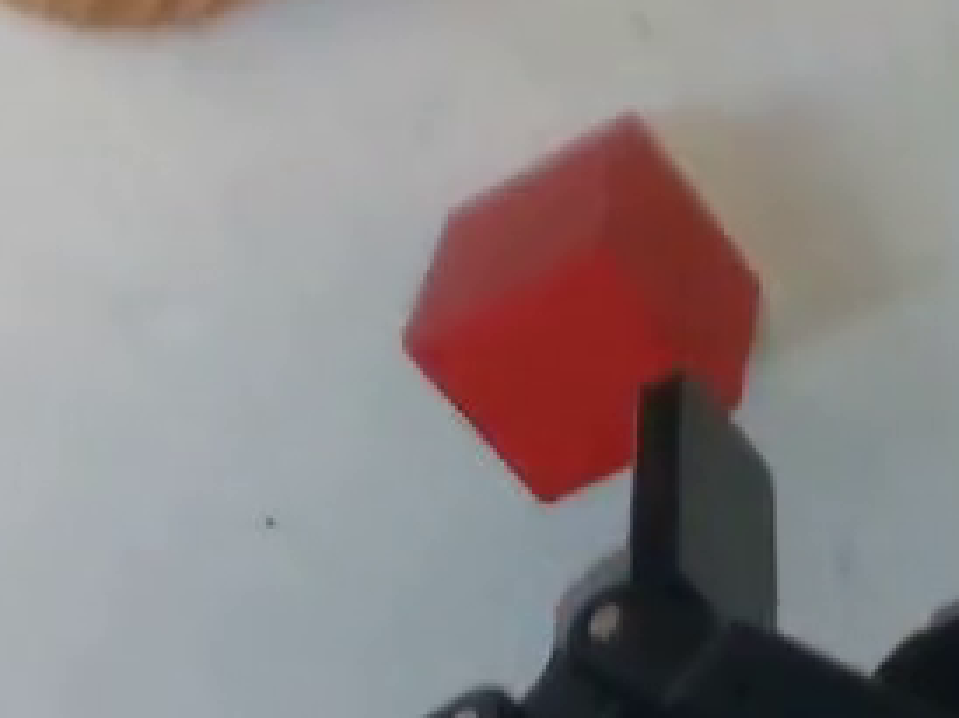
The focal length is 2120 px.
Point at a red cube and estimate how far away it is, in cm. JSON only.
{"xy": [586, 281], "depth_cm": 40.3}
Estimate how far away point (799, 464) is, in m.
0.490
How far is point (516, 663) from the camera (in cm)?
54.1
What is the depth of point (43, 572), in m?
0.535
